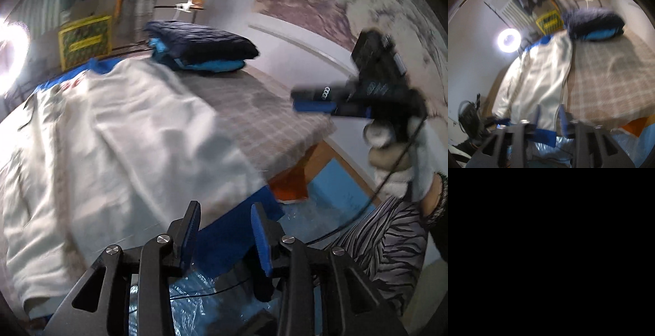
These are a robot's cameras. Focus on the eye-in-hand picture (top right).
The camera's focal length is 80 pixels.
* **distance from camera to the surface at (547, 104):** 27.5 cm
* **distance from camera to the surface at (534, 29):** 111.4 cm
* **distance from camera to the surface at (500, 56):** 218.0 cm
